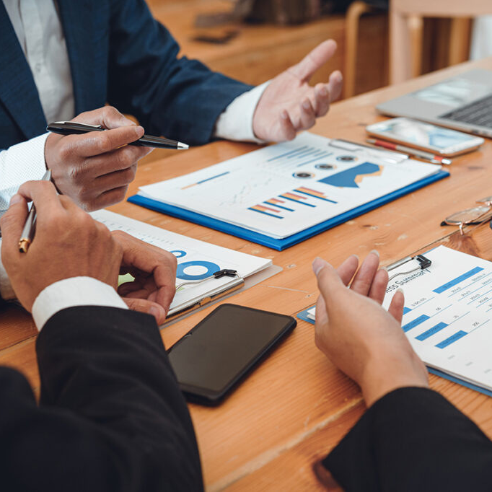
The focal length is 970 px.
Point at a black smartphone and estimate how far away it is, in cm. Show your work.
Position in the image: (224, 349)
Edge pixels: (178, 381), (282, 314)
Span in the image = sqrt((282 - 178)^2 + (381 - 314)^2) = 124 px
True span ≈ 10.3 cm
Depth = focal length * true span / span in the image = 970 * 10.3 / 124 = 80.6 cm
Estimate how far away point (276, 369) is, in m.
0.794
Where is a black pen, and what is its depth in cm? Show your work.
Position in the image: (138, 143)
Edge pixels: (48, 125), (189, 147)
Span in the image = sqrt((189 - 48)^2 + (147 - 125)^2) = 143 px
True span ≈ 14.2 cm
Depth = focal length * true span / span in the image = 970 * 14.2 / 143 = 96.3 cm
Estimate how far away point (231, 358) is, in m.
0.791
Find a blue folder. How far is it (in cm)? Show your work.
Position in the image: (288, 239)
Edge pixels: (128, 201), (447, 174)
Span in the image = sqrt((447 - 128)^2 + (201 - 174)^2) = 320 px
True span ≈ 33.8 cm
Depth = focal length * true span / span in the image = 970 * 33.8 / 320 = 102.5 cm
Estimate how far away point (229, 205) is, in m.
1.041
